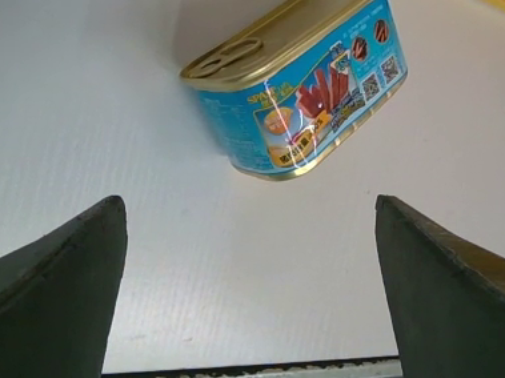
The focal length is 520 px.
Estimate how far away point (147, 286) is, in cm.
22.8
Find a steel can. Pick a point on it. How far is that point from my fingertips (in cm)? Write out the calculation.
Where the fingertips would meet: pixel (249, 212), depth ≈ 14.9 cm
Steel can: pixel (296, 80), depth ≈ 20.1 cm
Forward = object depth - fingertip depth = 20.1 - 14.9 = 5.2 cm
Right of the fingertips ≈ 1.7 cm
Down from the fingertips ≈ -4.4 cm
Distance = √(forward² + right² + down²) = √(5.2² + 1.7² + (-4.4)²) = 7.0 cm
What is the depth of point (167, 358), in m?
0.24
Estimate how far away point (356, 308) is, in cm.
31.2
